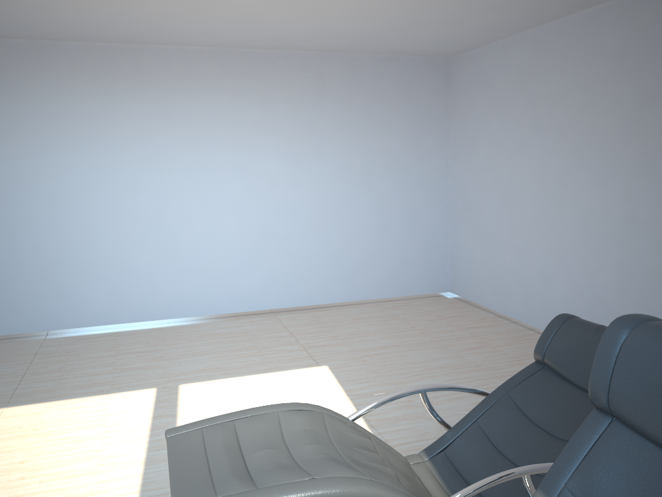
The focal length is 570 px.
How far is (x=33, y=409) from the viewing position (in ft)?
13.5

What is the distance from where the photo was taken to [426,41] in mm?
5987

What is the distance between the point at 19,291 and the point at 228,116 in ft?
9.18

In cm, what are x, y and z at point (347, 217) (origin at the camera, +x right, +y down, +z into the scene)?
(20, -37, 679)

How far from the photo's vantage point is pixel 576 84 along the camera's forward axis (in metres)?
4.98

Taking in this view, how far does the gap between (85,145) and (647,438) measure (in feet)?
18.5

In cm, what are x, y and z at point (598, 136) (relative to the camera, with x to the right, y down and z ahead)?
(223, -93, 478)

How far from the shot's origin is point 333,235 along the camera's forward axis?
6.77 meters

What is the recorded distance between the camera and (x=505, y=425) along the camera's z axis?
8.33 feet

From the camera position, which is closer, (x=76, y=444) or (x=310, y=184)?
(x=76, y=444)

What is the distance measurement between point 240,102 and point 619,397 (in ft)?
17.6

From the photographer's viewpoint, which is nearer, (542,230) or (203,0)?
(203,0)

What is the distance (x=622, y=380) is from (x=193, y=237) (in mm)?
5253

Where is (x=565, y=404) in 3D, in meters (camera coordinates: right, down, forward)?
(1.01, 0.67, 2.47)

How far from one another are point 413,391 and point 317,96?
455 cm

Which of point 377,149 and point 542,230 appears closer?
point 542,230

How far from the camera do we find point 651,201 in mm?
4323

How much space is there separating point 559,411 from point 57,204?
5.16m

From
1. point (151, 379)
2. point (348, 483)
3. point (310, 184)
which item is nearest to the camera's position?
point (348, 483)

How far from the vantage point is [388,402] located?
2609 mm

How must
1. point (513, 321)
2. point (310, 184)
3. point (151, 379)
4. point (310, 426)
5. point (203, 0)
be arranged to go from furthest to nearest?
point (310, 184) > point (513, 321) > point (151, 379) > point (203, 0) > point (310, 426)

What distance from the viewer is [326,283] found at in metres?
6.82

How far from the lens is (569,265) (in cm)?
521
